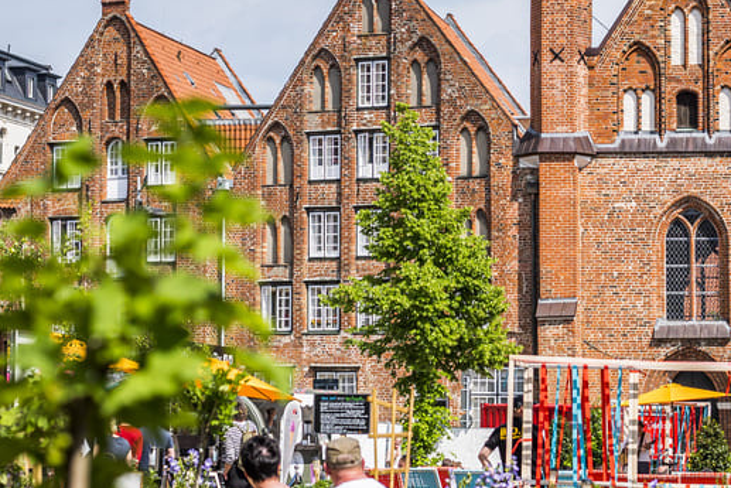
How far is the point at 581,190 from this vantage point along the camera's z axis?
1308 inches

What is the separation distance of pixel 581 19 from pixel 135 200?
44.1 feet

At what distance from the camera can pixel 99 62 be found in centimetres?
4089

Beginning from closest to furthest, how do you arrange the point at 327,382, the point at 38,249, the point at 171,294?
the point at 171,294, the point at 38,249, the point at 327,382

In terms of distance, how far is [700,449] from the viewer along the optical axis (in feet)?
98.7

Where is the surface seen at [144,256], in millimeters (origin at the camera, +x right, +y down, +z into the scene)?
(-561, 32, 3957)

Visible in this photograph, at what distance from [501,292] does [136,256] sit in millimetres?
27467

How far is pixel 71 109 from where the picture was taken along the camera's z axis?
134 feet

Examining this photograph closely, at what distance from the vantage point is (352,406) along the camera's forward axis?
83.9 feet

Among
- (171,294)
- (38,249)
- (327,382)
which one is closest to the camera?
(171,294)

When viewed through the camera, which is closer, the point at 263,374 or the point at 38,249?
the point at 263,374

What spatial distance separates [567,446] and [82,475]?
967 inches

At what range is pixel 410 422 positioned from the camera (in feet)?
83.7

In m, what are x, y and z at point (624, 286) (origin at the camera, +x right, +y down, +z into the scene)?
(5.67, 0.94, 33.06)

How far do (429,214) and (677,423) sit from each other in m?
6.51

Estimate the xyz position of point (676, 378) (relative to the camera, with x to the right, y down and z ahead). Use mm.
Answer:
(6835, 2964, 33093)

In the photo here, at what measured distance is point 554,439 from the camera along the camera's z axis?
70.7ft

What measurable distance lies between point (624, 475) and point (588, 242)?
32.6 feet

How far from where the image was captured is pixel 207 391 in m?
13.2

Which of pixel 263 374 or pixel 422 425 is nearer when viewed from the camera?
pixel 263 374

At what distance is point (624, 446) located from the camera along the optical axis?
2791 cm

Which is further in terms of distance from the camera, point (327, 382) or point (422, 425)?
point (327, 382)

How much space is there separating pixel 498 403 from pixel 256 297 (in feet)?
23.5
